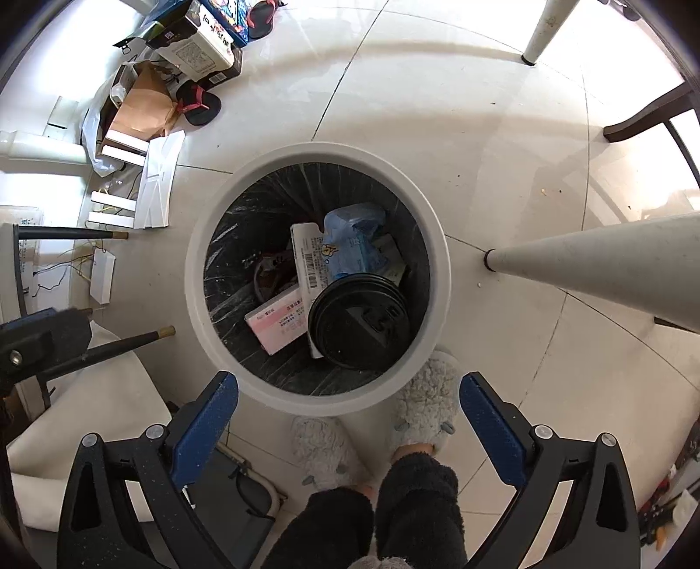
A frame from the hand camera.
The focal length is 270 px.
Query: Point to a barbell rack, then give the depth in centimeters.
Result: The camera can't see the barbell rack from here.
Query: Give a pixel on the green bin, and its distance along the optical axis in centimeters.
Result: I'd need a view that shows the green bin, and this one doesn't.
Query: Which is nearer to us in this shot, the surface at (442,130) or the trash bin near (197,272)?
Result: The trash bin near (197,272).
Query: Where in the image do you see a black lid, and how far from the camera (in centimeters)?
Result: (359,321), 21.7 cm
